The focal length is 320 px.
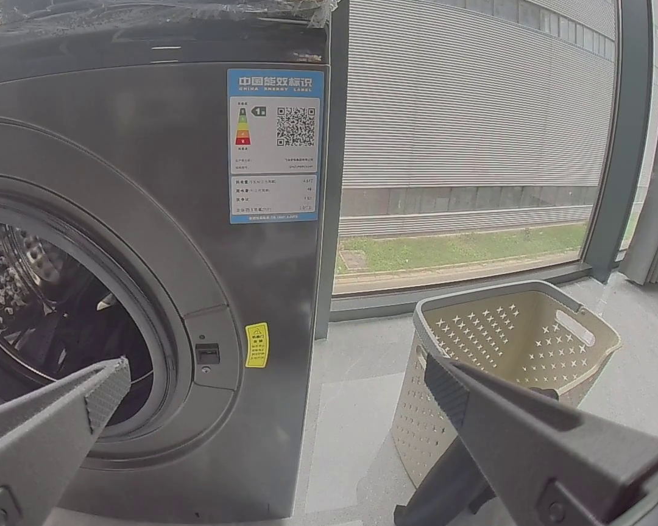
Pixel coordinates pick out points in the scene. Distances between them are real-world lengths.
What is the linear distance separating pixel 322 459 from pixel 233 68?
0.740 metres

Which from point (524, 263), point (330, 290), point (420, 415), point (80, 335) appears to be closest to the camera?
point (80, 335)

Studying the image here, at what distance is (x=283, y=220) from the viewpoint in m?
0.232

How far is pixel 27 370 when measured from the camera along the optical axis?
0.325 metres

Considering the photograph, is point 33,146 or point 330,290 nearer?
point 33,146

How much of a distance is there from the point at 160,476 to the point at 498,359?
751 millimetres

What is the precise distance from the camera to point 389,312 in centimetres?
111.0

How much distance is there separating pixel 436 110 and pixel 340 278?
0.600 m

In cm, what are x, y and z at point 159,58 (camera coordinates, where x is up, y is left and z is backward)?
(12.7, 10.4, -15.2)

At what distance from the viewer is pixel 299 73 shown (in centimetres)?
18.4

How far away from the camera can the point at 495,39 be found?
2.639 feet

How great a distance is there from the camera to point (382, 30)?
0.710 m

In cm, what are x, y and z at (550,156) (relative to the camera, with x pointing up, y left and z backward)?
(36.8, -87.5, -108.0)

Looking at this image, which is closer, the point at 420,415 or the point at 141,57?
the point at 141,57

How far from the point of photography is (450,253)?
3.739ft

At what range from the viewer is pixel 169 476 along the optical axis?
370mm

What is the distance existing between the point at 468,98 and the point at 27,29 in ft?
3.418

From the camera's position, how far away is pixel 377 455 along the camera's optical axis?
2.216 feet

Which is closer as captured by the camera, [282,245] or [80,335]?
[282,245]

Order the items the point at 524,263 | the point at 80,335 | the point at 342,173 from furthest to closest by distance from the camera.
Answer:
the point at 524,263 → the point at 342,173 → the point at 80,335

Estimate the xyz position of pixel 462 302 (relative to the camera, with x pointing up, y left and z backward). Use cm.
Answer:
(-8.5, -27.1, -64.0)

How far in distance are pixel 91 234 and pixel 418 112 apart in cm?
88.1

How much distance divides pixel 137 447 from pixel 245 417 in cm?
15.5
